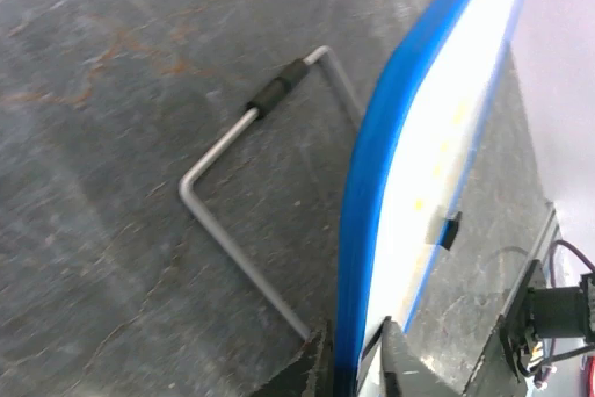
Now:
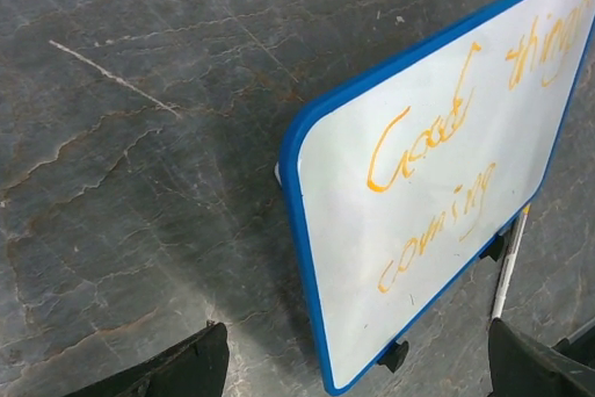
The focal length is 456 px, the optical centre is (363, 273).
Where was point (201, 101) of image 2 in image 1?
[24, 80]
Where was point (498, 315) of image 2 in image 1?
[450, 310]
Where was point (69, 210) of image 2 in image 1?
out of view
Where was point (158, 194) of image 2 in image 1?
out of view
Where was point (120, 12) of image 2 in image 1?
out of view
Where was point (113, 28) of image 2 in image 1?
out of view
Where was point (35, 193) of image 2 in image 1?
out of view
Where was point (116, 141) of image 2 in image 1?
out of view
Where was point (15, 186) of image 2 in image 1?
out of view
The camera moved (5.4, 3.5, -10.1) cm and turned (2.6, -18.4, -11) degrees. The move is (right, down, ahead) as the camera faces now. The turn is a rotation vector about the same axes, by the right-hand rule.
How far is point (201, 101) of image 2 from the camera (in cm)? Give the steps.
In image 1: (24, 80)
Lens distortion: small
Without the rotation = (24, 80) rotated by (-2.6, 18.4, 11) degrees = (248, 91)
Shift in x = 248 − 201 = 47 px
Pixels from centre = 248 − 363 = -115 px
Depth = (focal length × move right − pixels from centre × move ahead) / shift = (456 × 5.4 − (-115) × (-10.1)) / 47 = (2462.4 − 1161.5) / 47 = 1300.9 / 47 = 27.7 cm
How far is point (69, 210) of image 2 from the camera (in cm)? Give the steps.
In image 1: out of view, so can't triangulate
Depth by eye ≈ 23.6 cm
